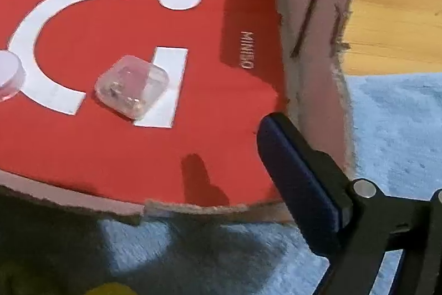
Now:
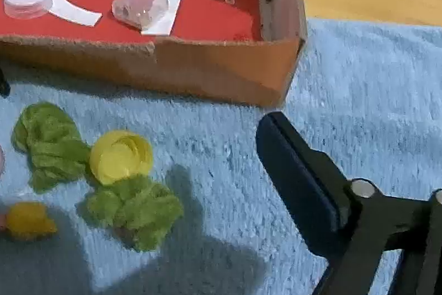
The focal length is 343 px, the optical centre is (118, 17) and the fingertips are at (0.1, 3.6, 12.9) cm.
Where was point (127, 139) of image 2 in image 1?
out of view
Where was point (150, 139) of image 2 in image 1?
[146, 284]
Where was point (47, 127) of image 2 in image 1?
[20, 282]
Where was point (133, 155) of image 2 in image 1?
out of view
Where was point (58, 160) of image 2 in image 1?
out of view
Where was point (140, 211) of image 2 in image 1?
out of view
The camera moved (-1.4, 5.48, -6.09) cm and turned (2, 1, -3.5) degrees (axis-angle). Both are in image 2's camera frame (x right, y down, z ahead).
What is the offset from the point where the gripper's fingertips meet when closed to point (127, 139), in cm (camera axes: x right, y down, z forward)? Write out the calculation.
Same point in image 1: out of view, so can't triangulate
Estimated depth: about 15.9 cm
Right of the camera: about 0.4 cm
Down from the camera: about 5.9 cm
From the fingertips = (right, down, depth) - fingertips = (0.4, 5.9, 15.9) - (0.1, 3.6, 12.9) = (0.3, 2.3, 3.0) cm
If I closed now, would that point be between the fingertips? no
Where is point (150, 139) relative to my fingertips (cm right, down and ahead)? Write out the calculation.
Same point in image 1: (146, 284)
Lens distortion: too large to triangulate
Estimated depth: about 17.7 cm
Right of the camera: about 1.8 cm
Down from the camera: about 6.6 cm
From the fingertips = (right, down, depth) - fingertips = (1.8, 6.6, 17.7) - (0.1, 3.6, 12.9) = (1.7, 3.0, 4.8) cm
If I closed now, would that point be between the fingertips? no
